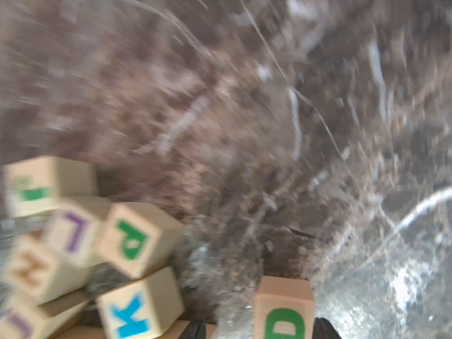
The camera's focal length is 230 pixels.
**Question:** Suppose the frame were flipped horizontally; would the light-wood letter block seen at (139, 310) then be leftward of the green letter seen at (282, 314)?
**Answer:** no

**Question:** Which is horizontally closer to the right edge of the image, the light-wood letter block seen at (139, 310) or the green letter?
**Answer:** the green letter

